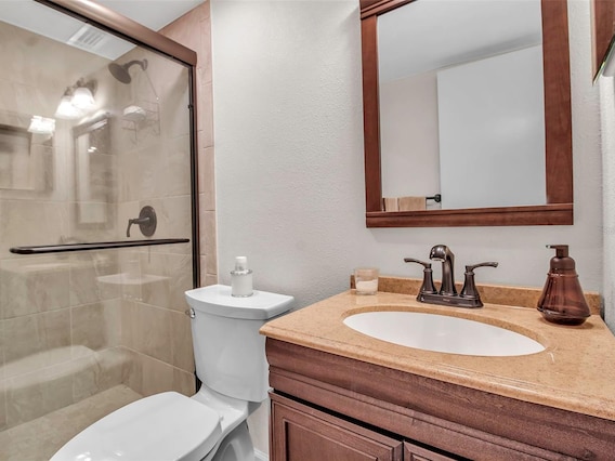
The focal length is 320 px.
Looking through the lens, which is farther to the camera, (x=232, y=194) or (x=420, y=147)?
(x=232, y=194)

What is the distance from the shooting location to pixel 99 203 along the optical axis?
4.75ft

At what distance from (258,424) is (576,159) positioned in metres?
1.53

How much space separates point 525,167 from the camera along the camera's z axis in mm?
941

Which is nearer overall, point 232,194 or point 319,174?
point 319,174

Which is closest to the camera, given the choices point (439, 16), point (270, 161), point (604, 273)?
point (604, 273)

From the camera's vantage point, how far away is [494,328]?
32.7 inches

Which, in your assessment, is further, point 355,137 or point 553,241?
point 355,137

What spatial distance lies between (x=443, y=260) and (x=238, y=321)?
713 mm

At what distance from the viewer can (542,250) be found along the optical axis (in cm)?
93

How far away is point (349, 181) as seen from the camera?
1.23 meters

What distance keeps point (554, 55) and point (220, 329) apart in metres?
1.33

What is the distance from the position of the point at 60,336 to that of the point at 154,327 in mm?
398

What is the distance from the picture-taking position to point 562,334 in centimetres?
72

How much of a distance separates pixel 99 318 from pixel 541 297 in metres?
1.78

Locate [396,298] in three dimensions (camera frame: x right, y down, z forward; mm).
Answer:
(284, 216, 1051)

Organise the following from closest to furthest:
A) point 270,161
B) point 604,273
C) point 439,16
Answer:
point 604,273 → point 439,16 → point 270,161

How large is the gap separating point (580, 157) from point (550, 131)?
0.10 m

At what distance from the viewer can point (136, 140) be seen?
60.7 inches

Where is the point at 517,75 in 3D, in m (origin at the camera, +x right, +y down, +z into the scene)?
(0.59, -0.44, 0.95)

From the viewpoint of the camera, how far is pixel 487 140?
0.99 meters

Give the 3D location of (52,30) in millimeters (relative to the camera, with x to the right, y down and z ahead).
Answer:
(-1029, -805, 1267)

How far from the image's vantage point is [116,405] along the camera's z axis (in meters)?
1.54
